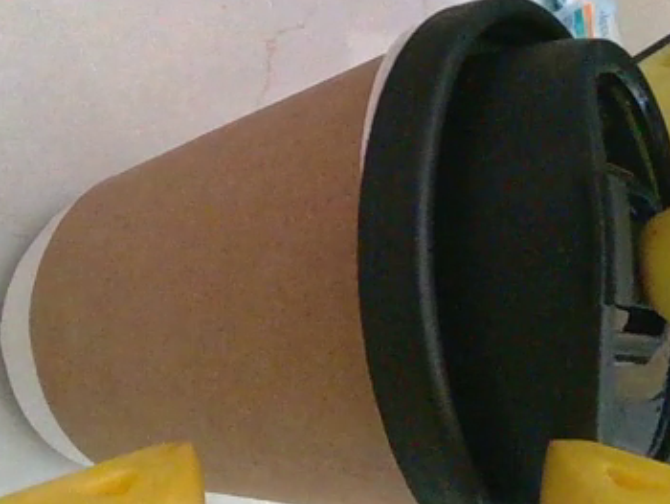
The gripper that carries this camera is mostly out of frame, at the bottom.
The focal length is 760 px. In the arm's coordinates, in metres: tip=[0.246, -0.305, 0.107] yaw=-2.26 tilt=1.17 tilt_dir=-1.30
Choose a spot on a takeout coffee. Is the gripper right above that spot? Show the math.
Takeout coffee: at (224, 317)
Going straight down, the gripper lands at: (371, 480)
Error right in the picture ≈ -0.009 m
Error up in the picture ≈ 0.022 m
Picture right, in the arm's axes = (cos(yaw), sin(yaw)) = (cos(-2.26), sin(-2.26)) = (-0.636, -0.772)
Picture up, in the arm's axes = (-sin(yaw), cos(yaw)) = (0.772, -0.636)
Move = error right · picture right + error up · picture up = -0.009 · (-0.636, -0.772) + 0.022 · (0.772, -0.636) = (0.023, -0.007) m
Target = tip + move = (0.246, -0.305) + (0.023, -0.007) = (0.269, -0.312) m
Distance to move = √(0.023² + (-0.007)²) = 0.024 m
Lined up (within 0.02 m)? 0.024 ≥ 0.02, so no
